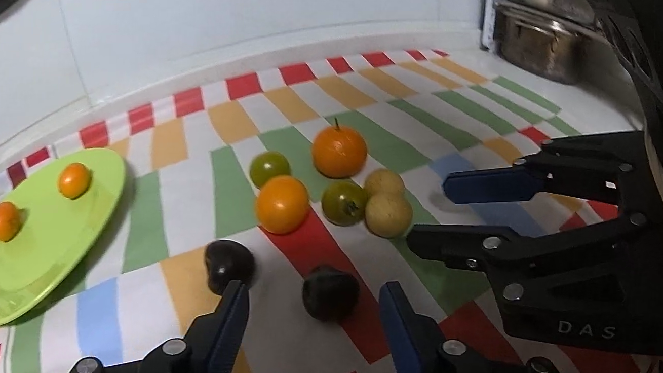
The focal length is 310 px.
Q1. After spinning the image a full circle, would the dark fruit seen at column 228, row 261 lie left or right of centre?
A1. Left

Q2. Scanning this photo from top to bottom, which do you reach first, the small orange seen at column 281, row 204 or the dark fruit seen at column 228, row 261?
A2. The small orange

